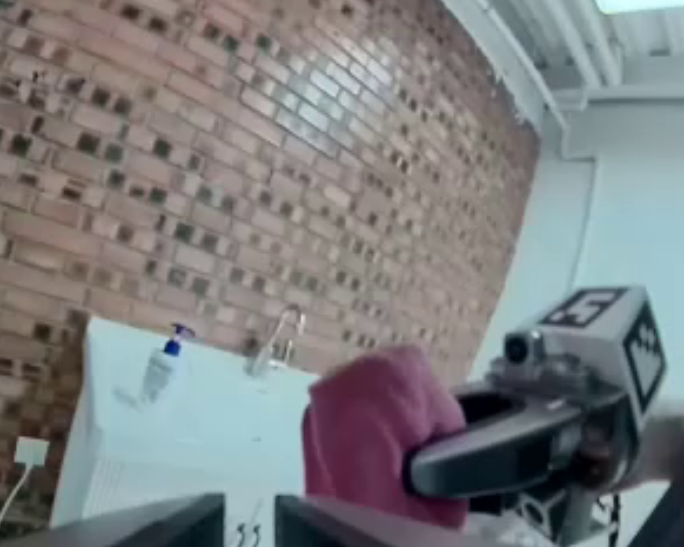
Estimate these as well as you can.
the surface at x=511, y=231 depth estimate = 207.3cm
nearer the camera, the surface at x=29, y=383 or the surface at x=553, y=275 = the surface at x=29, y=383
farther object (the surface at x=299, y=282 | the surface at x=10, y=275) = the surface at x=299, y=282
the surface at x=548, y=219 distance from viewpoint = 211.1cm
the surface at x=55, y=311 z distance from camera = 67.6cm
